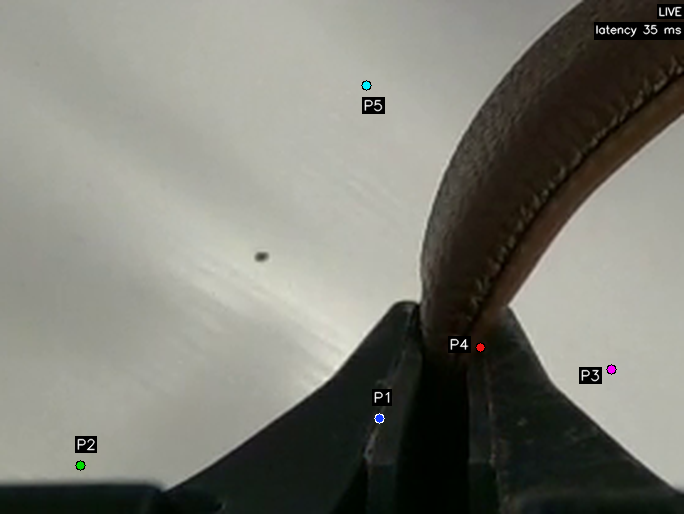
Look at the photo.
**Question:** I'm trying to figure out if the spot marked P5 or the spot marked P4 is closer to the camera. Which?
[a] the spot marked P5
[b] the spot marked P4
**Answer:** b

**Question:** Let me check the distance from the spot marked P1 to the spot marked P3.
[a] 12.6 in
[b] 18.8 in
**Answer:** a

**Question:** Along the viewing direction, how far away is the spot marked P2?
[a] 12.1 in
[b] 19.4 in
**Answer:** a

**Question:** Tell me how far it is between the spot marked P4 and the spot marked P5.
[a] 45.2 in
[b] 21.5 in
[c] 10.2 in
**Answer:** c

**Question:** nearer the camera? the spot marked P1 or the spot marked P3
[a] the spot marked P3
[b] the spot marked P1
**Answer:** b

